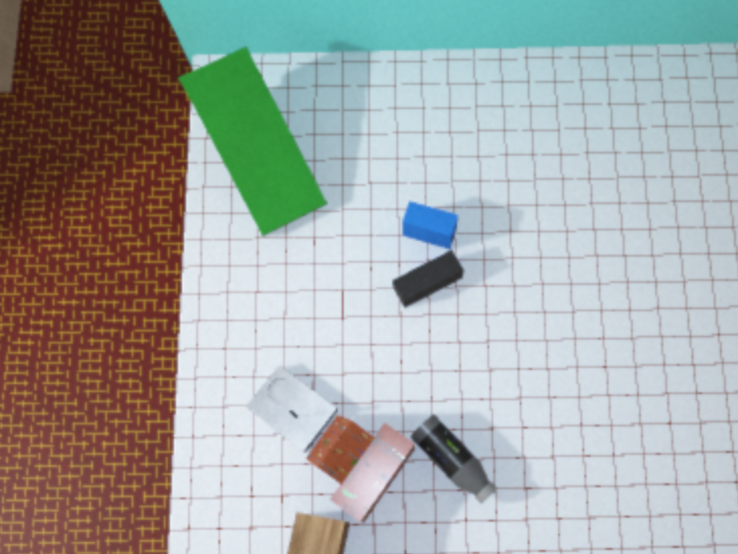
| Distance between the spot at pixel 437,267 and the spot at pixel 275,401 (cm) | 28.7 centimeters |
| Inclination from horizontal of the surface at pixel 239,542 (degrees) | 0° |
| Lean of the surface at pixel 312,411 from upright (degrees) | 90° |
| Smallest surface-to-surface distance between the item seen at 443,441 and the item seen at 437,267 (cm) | 15.9 centimeters |
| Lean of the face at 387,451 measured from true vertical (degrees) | 90° |
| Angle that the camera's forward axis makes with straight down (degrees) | 19° |
